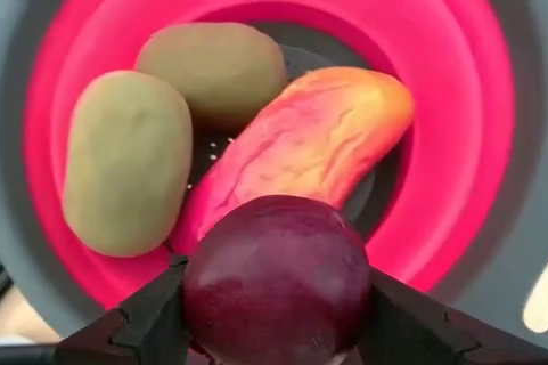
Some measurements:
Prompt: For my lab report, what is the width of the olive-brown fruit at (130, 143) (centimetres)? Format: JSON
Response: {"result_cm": 4.3}

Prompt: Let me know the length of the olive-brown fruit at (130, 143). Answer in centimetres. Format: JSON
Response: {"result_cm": 6.8}

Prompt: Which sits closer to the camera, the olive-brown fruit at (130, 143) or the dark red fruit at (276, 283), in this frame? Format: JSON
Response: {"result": "dark red fruit"}

